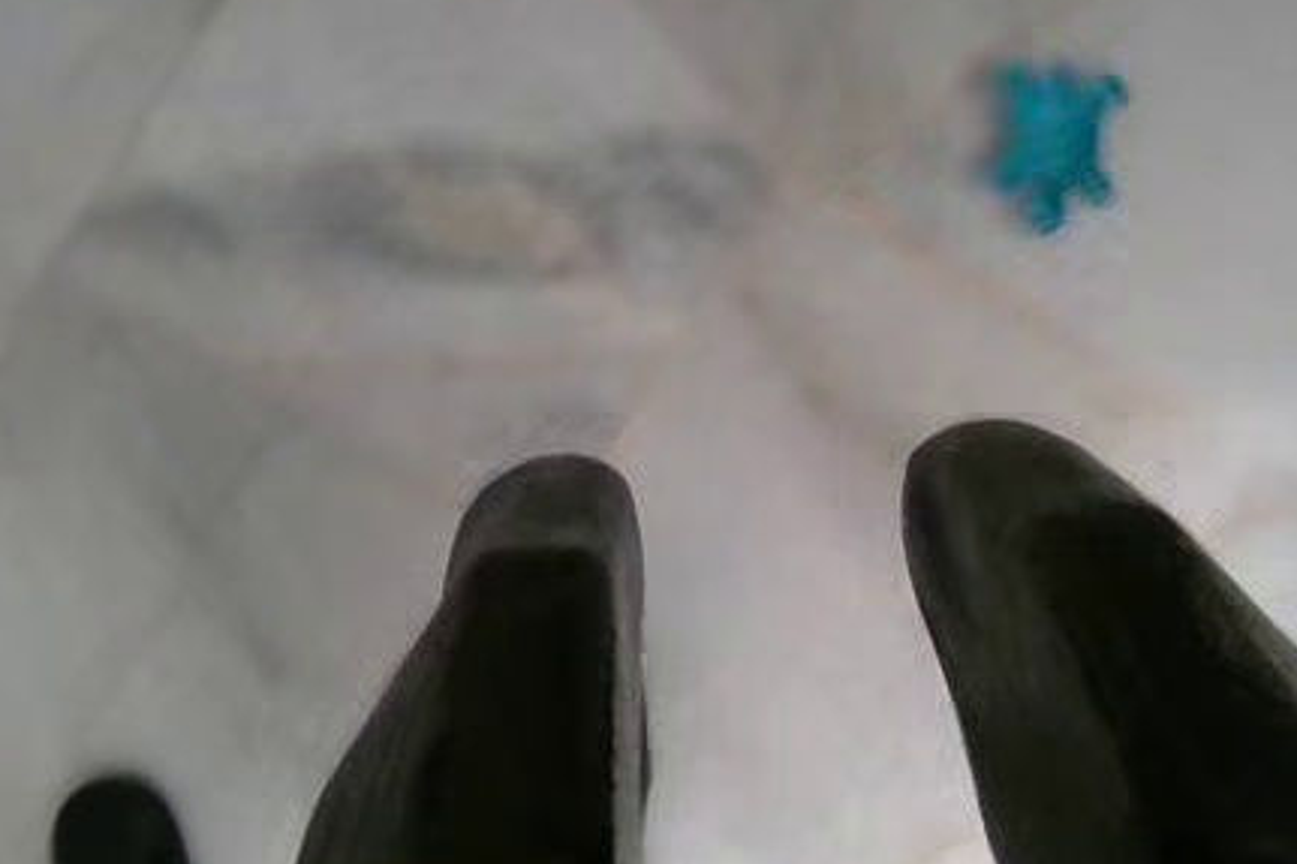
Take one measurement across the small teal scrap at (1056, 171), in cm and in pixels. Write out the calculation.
True span ≈ 9.1 cm
Edges: (1052, 233), (1063, 65)
Span in the image = √((1063 - 1052)² + (233 - 65)²) = 168 px
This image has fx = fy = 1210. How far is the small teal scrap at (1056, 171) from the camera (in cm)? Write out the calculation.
Distance = focal length × true span / span in the image = 1210 × 9.1 / 168 = 65.5 cm
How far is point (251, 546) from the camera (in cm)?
65.8
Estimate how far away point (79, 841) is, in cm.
64.0
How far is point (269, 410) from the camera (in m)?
0.662
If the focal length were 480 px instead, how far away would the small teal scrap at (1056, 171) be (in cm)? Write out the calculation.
Distance = focal length × true span / span in the image = 480 × 9.1 / 168 = 26.0 cm
